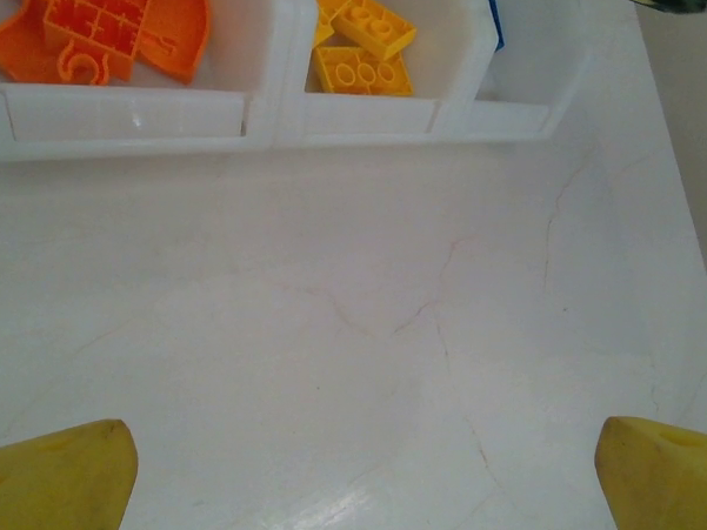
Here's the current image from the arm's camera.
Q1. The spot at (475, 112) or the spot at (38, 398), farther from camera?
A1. the spot at (475, 112)

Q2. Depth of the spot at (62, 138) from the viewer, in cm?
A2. 17.8 centimetres

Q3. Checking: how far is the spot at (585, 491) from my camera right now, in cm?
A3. 36.0 centimetres

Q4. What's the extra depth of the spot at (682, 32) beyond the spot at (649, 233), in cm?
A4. 9.4 centimetres

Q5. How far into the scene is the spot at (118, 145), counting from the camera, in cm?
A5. 19.1 centimetres

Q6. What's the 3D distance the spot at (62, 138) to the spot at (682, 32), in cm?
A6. 71.8 centimetres

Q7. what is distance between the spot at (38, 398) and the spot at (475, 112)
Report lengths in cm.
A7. 28.0 centimetres

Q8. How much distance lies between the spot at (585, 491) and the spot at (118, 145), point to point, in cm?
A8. 40.1 centimetres

